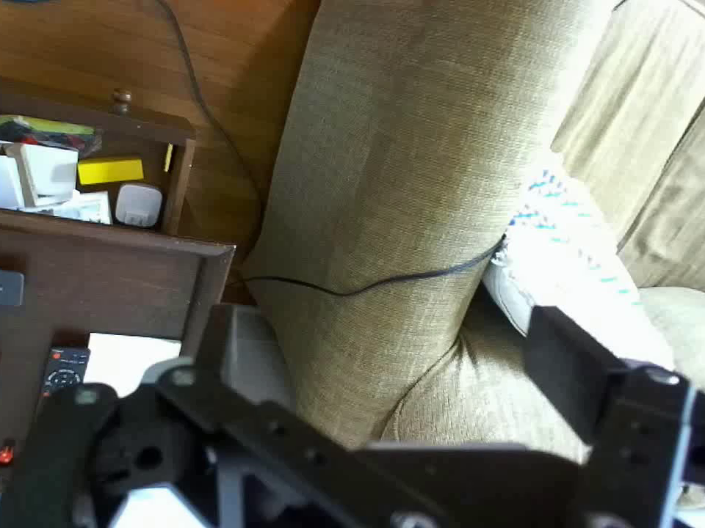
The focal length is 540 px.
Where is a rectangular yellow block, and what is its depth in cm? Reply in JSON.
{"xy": [110, 169], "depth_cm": 71.5}
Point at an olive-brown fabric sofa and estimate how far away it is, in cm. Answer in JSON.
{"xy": [389, 182], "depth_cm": 81.3}
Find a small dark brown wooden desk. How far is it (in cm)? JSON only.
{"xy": [117, 287], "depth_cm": 70.4}
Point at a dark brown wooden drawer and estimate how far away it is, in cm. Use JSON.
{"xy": [37, 95], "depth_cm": 63.2}
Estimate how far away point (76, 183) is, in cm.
72.9
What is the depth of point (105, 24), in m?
1.146
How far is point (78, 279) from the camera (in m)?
0.685
